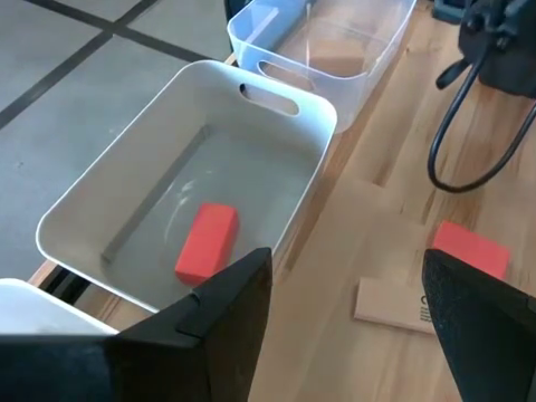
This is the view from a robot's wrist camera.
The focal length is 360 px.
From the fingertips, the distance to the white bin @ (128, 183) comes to 24 centimetres.
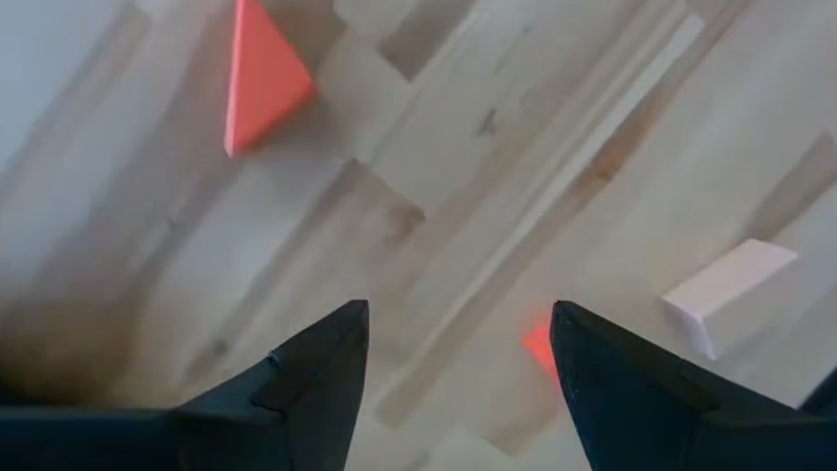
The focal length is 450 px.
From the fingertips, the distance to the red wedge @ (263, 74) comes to 11 centimetres.
